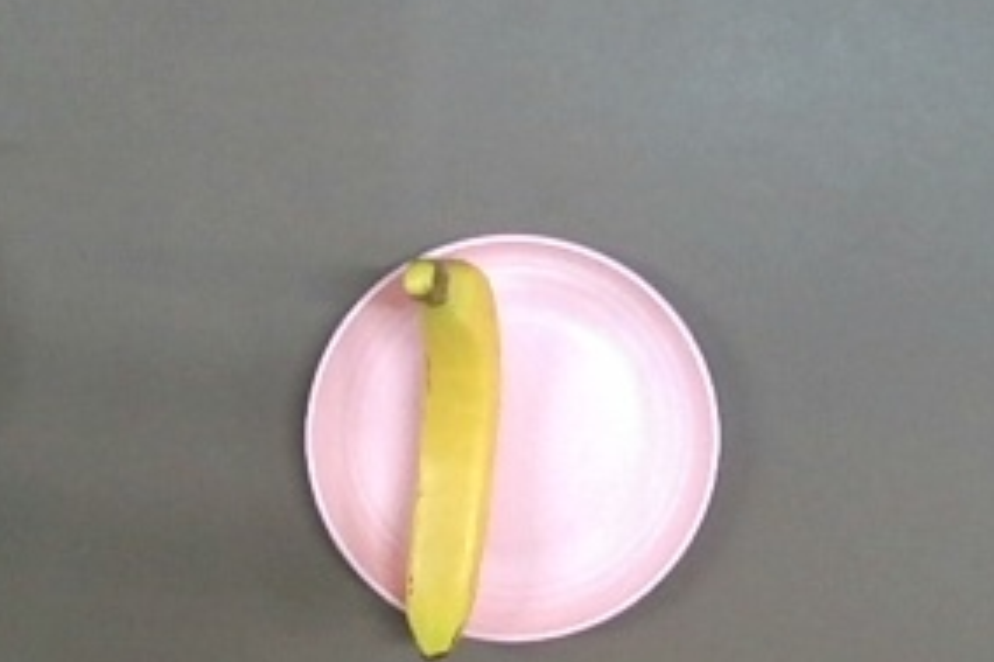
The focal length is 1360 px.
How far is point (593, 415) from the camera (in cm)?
66.3
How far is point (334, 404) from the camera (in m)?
0.648
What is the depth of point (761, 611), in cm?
68.7
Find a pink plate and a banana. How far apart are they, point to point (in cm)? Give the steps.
Pink plate: at (610, 436), depth: about 66.4 cm
Banana: at (446, 285), depth: about 60.0 cm
Difference in the image plane: about 10.2 cm
Depth difference = 66.4 - 60.0 = 6.4 cm
Total distance = sqrt(difference in the image plane^2 + depth difference^2) = sqrt(10.2^2 + 6.4^2) = 12.0 cm
